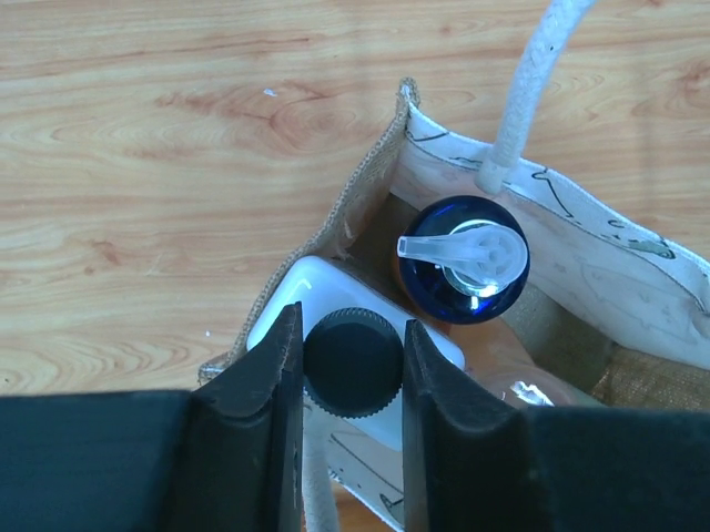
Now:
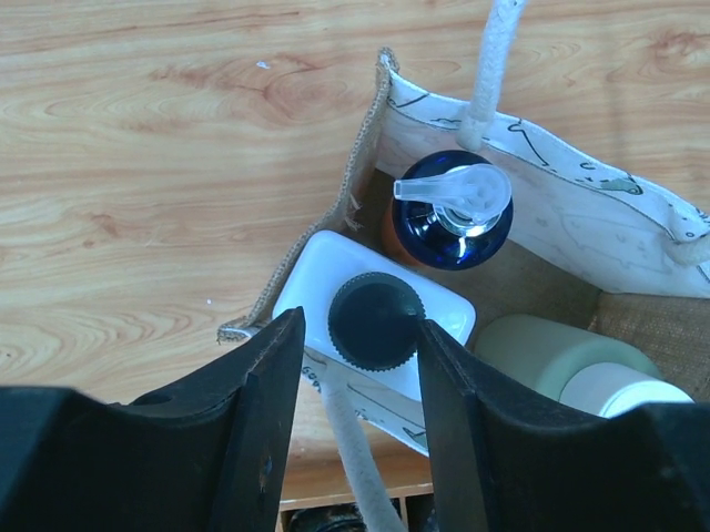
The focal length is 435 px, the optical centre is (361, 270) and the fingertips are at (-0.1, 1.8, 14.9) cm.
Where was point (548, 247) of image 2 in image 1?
[565, 293]
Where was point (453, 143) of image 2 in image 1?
[471, 183]
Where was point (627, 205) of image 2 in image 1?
[655, 267]
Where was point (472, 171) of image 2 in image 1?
[484, 232]
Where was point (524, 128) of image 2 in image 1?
[549, 177]
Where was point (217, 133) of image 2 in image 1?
[221, 162]
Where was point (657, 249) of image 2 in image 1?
[683, 317]
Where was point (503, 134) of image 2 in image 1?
[525, 181]
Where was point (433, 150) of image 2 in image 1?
[449, 188]
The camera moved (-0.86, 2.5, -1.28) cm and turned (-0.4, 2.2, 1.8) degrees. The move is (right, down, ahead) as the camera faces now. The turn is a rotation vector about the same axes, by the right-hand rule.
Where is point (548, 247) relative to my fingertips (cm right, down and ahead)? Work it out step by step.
Match in image 1: (565, 293)
Lens distortion: small
Corrected for the turn = (565, 293) rotated by (0.4, -2.2, -1.8) degrees = (545, 284)
Parallax in y = 284 − 247 = 37 px
Pixels from centre = 284 − 270 = 14 px
Depth = (focal length × move down − pixels from centre × move ahead) / parallax = (435 × 2.5 − 14 × (-1.28)) / 37 = (1087.5 − (-17.92)) / 37 = 1105.42 / 37 = 29.9 cm
Right of the camera = (x − centre x) × depth / focal length = (548 − 361) × 29.9 / 435 = 12.9 cm
Down from the camera = (y − centre y) × depth / focal length = (247 − 270) × 29.9 / 435 = -1.6 cm
Offset = (right, down, depth) − fingertips = (12.9, -1.6, 29.9) − (-0.1, 1.8, 14.9) = (13.0, -3.4, 15.0) cm
Between the fingers? no
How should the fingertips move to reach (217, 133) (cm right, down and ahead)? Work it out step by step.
Match in image 1: (221, 162)
Lens distortion: small
Corrected for the turn = (221, 162) rotated by (0.4, -2.2, -1.8) degrees = (199, 162)
Parallax in y = 162 − 133 = 29 px
Pixels from centre = 162 − 270 = -108 px
Depth = (focal length × move down − pixels from centre × move ahead) / parallax = (435 × 2.5 − (-108) × (-1.28)) / 29 = (1087.5 − 138.24) / 29 = 949.26 / 29 = 32.7 cm
Right of the camera = (x − centre x) × depth / focal length = (217 − 361) × 32.7 / 435 = -10.8 cm
Down from the camera = (y − centre y) × depth / focal length = (133 − 270) × 32.7 / 435 = -10.3 cm
Offset = (right, down, depth) − fingertips = (-10.8, -10.3, 32.7) − (-0.1, 1.8, 14.9) = (-10.7, -12.1, 17.8) cm
Between the fingers? no
